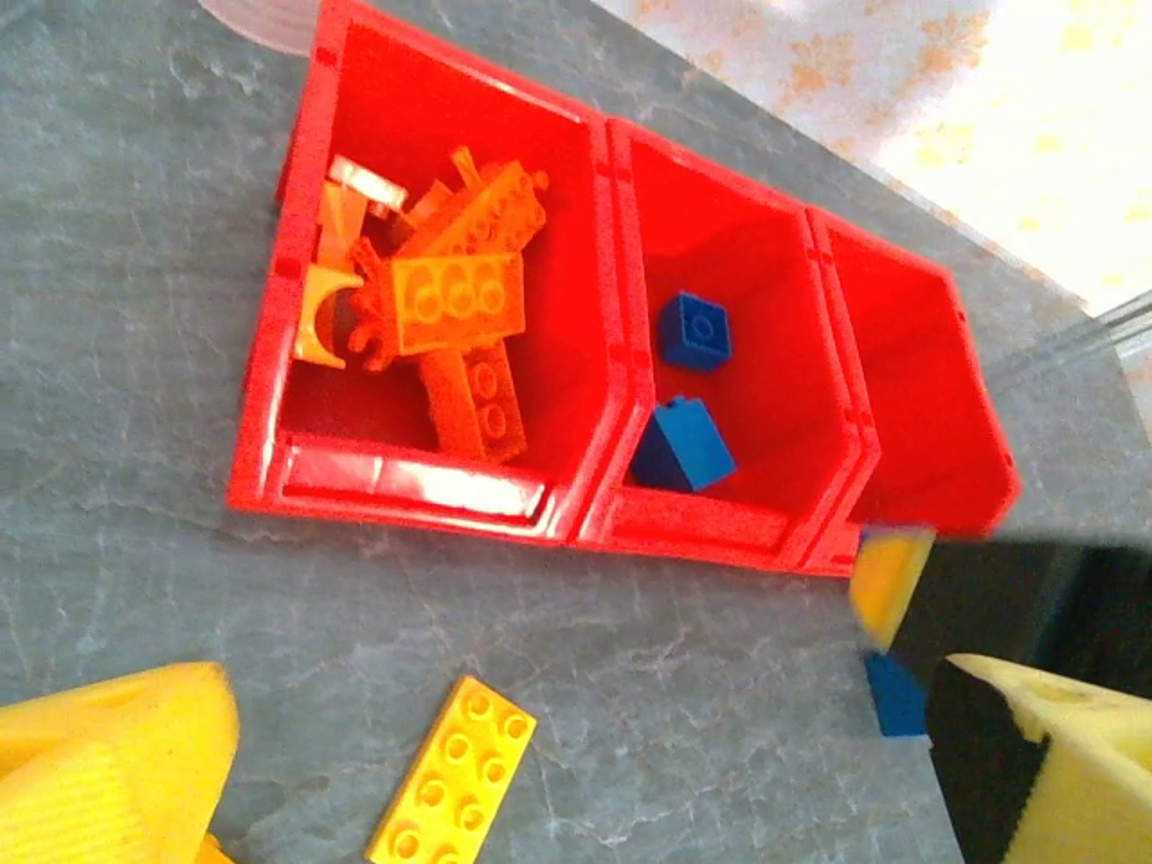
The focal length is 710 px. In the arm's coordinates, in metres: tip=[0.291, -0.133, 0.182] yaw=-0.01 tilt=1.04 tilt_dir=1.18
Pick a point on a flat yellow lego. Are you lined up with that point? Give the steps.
Flat yellow lego: at (454, 778)
Spot straight below the gripper: (295, 753)
Error right in the picture ≈ 0.051 m
Error up in the picture ≈ -0.006 m
Picture right, in the arm's axes = (cos(yaw), sin(yaw)) = (cos(-0.01), sin(-0.01)) = (1.000, -0.010)
Picture up, in the arm's axes = (-sin(yaw), cos(yaw)) = (0.010, 1.000)
Move = error right × picture right + error up × picture up = 0.051 × (1.000, -0.010) + (-0.006) × (0.010, 1.000) = (0.051, -0.007) m
Target = tip + move = (0.291, -0.133) + (0.051, -0.007) = (0.342, -0.140) m
Distance to move = √(0.051² + (-0.007)²) = 0.051 m
Lined up (within 0.02 m)? 0.051 ≥ 0.02, so no
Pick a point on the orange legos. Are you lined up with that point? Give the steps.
Orange legos: at (450, 297)
Spot straight below the gripper: (295, 753)
Error right in the picture ≈ 0.018 m
Error up in the picture ≈ 0.152 m
Picture right, in the arm's axes = (cos(yaw), sin(yaw)) = (cos(-0.01), sin(-0.01)) = (1.000, -0.010)
Picture up, in the arm's axes = (-sin(yaw), cos(yaw)) = (0.010, 1.000)
Move = error right × picture right + error up × picture up = 0.018 × (1.000, -0.010) + 0.152 × (0.010, 1.000) = (0.020, 0.152) m
Target = tip + move = (0.291, -0.133) + (0.020, 0.152) = (0.311, 0.019) m
Distance to move = √(0.020² + 0.152²) = 0.153 m
Lined up (within 0.02 m)? 0.153 ≥ 0.02, so no
